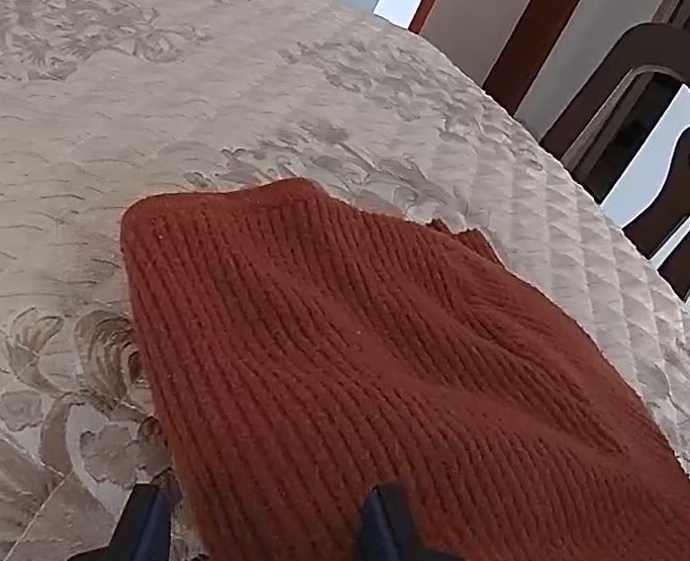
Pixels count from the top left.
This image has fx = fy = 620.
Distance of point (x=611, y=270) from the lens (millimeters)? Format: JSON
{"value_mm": 406}

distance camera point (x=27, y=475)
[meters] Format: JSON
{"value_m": 0.141}

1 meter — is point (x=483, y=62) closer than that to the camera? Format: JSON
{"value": false}

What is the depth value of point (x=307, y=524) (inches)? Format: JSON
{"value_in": 5.3}

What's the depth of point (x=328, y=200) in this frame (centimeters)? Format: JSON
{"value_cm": 22.5}

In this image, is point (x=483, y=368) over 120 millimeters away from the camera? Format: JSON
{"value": true}

